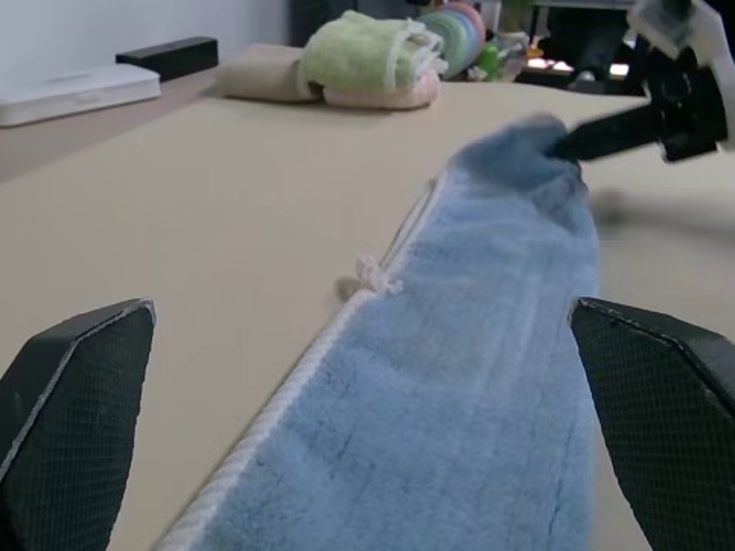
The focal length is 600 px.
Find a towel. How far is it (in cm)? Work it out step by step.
Pixel: (359, 52)
Edge pixels: (308, 45), (445, 66)
Size in pixels = sqrt((445 - 308)^2 + (66 - 45)^2) = 139 px
Actual size: about 16.3 cm
Depth = focal length * actual size / size in pixels = 600 * 16.3 / 139 = 70.4 cm
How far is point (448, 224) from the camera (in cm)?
37.8
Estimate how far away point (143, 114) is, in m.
0.664
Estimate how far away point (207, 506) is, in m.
0.193
